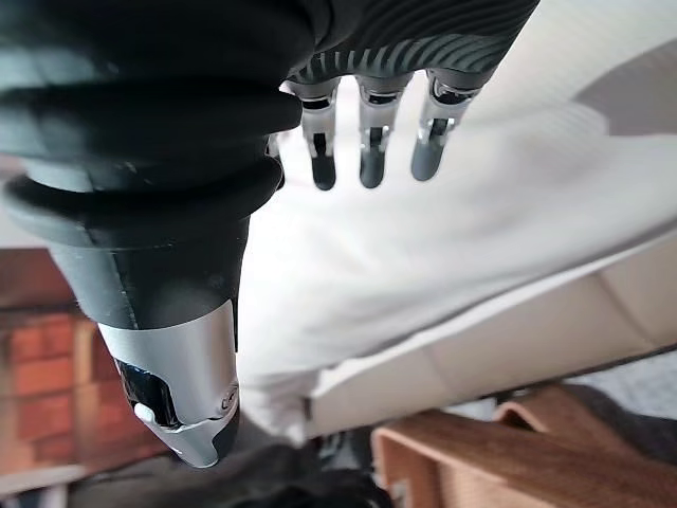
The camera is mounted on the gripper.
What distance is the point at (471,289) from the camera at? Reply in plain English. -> The camera is separated from the point at (471,289) by 350 millimetres.
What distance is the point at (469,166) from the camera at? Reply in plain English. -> The camera is separated from the point at (469,166) by 243 millimetres.
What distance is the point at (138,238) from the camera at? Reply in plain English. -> The camera is separated from the point at (138,238) by 52 millimetres.
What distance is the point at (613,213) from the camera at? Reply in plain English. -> The camera is separated from the point at (613,213) by 246 millimetres.
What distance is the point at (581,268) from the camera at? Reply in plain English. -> The camera is separated from the point at (581,268) by 331 millimetres.
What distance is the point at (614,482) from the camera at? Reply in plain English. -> The camera is separated from the point at (614,482) by 330 millimetres.
